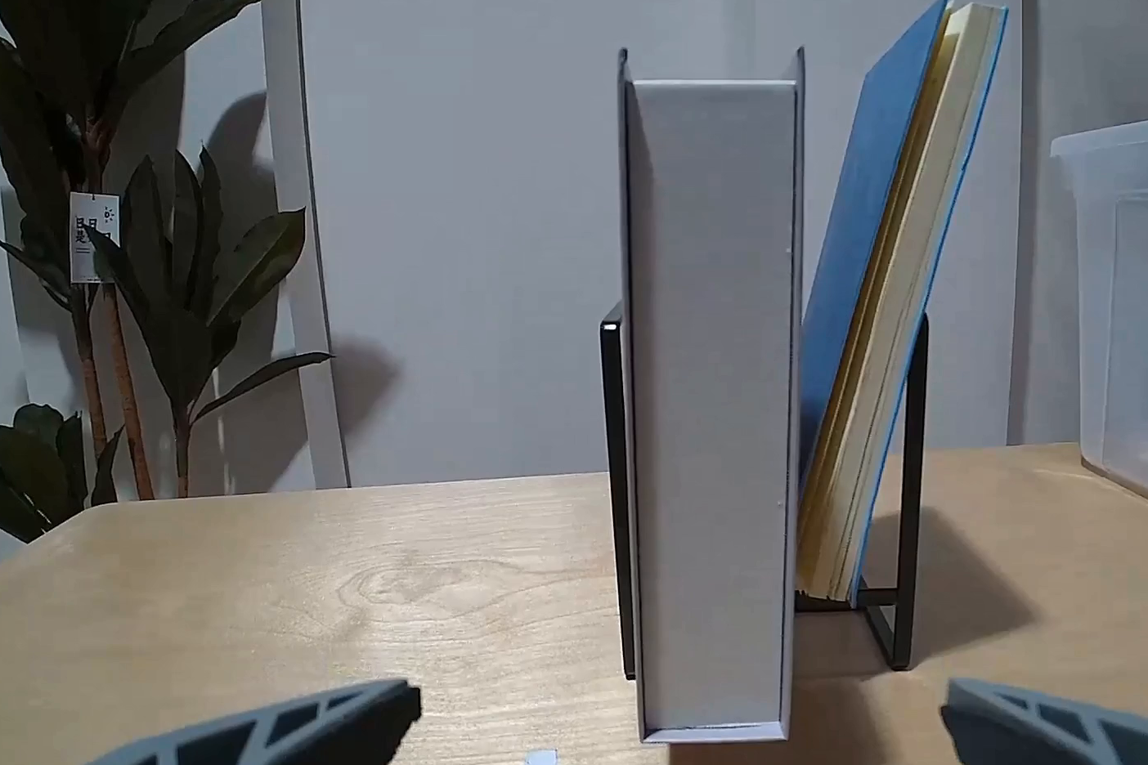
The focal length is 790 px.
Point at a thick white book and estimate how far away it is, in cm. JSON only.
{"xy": [711, 149], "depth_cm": 17.4}
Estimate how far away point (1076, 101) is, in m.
1.589
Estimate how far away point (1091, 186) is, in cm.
48.8
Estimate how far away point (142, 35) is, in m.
1.118
